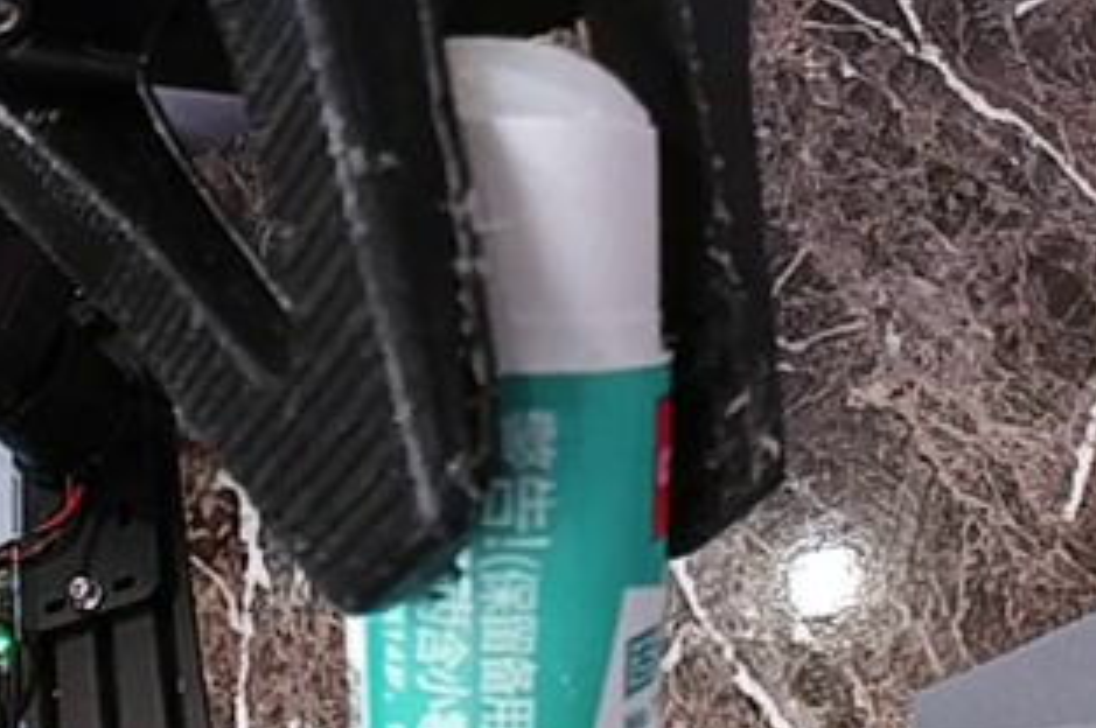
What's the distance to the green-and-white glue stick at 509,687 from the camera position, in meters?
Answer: 0.073 meters
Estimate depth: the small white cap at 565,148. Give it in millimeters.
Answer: 77 millimeters
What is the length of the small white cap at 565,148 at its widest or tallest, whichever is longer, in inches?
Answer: 0.9 inches
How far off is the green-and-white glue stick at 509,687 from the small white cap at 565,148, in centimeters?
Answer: 3.5 centimeters
